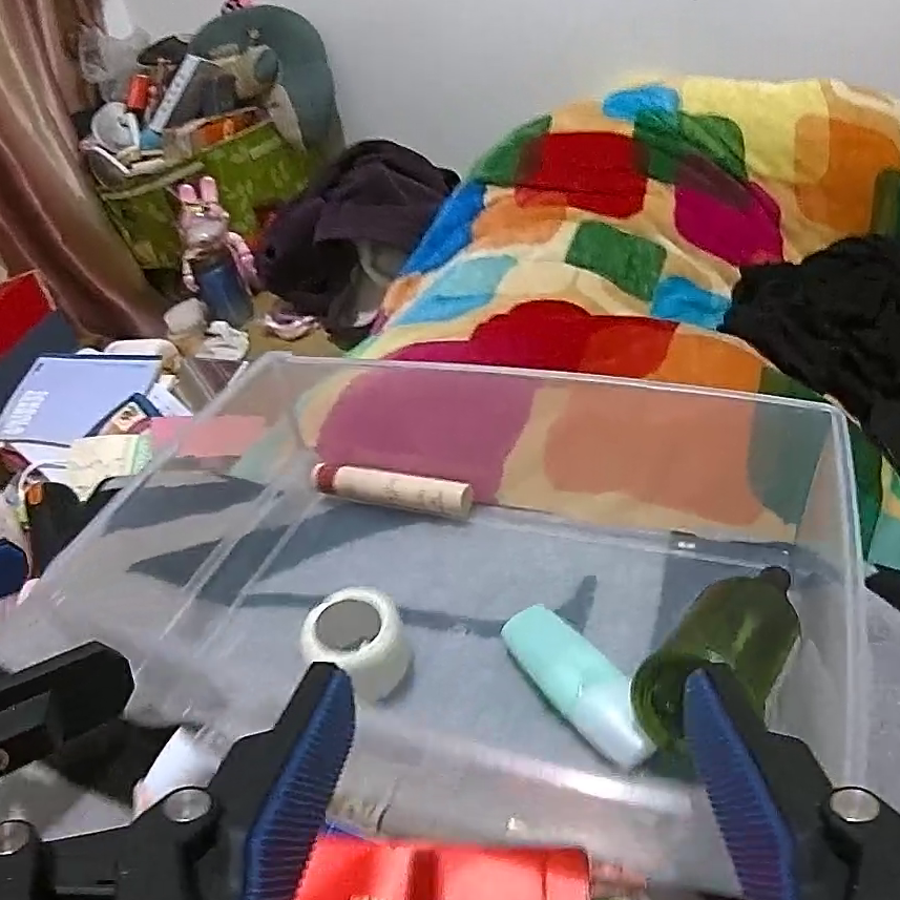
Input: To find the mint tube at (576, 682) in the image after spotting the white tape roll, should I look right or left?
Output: right
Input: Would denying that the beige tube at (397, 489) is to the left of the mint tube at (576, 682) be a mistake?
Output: yes
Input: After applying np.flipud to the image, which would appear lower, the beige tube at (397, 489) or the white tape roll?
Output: the beige tube
